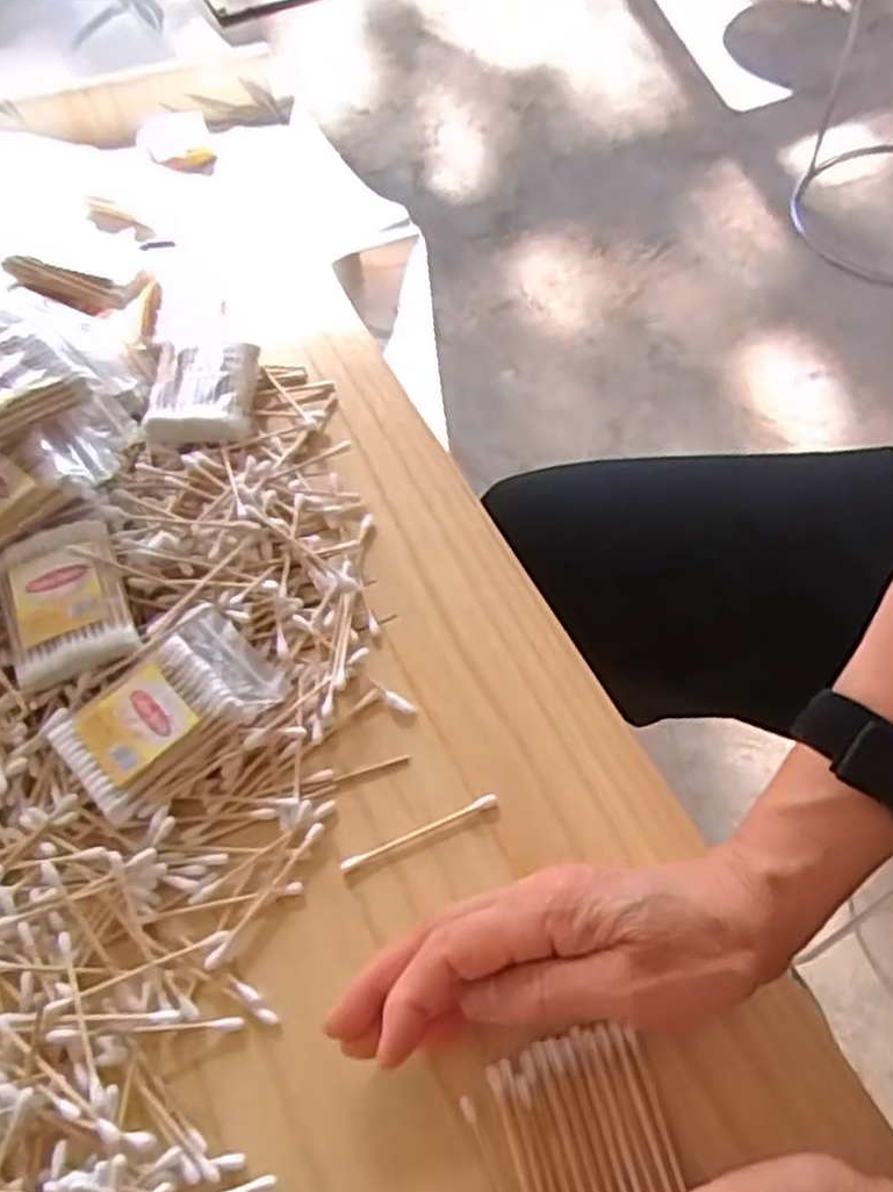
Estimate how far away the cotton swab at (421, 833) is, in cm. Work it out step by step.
Endpoints: (341, 873), (498, 801)
Physical span ≈ 7.4 cm
Span in pixels = √((498 − 341)² + (873 − 801)²) = 173 px
Focal length ≈ 880 px
Depth = focal length × physical span ÷ span in pixels = 880 × 7.4 ÷ 173 = 37.6 cm
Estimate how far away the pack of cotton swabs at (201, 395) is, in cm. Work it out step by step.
Endpoints: (149, 397), (255, 396)
Physical span ≈ 5.9 cm
Span in pixels = √((255 − 149)² + (397 − 396)²) = 106 px
Depth = focal length × physical span ÷ span in pixels = 880 × 5.9 ÷ 106 = 49.0 cm
